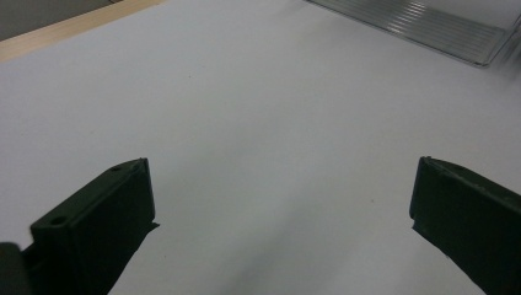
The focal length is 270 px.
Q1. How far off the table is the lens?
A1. The camera is at 0.169 m.

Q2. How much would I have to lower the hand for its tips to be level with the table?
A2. The tips are 0.074 m up.

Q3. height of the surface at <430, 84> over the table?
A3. It's 0.000 m up.

